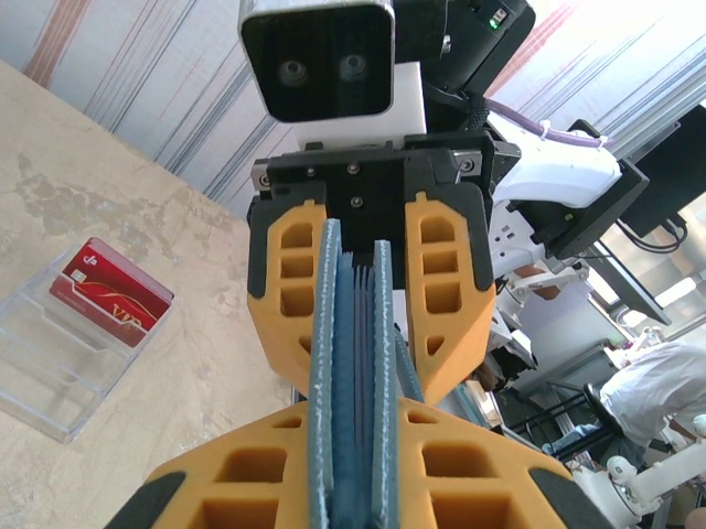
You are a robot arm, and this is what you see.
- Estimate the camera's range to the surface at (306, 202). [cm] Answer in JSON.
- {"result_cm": 15.5}
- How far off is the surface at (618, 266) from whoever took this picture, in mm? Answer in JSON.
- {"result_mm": 902}
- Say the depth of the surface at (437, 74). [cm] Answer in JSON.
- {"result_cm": 21.2}
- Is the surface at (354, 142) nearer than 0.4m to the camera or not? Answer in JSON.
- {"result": true}
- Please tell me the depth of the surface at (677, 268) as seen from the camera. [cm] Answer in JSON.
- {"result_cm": 292.2}
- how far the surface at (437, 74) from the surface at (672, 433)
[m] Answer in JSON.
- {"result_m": 2.744}
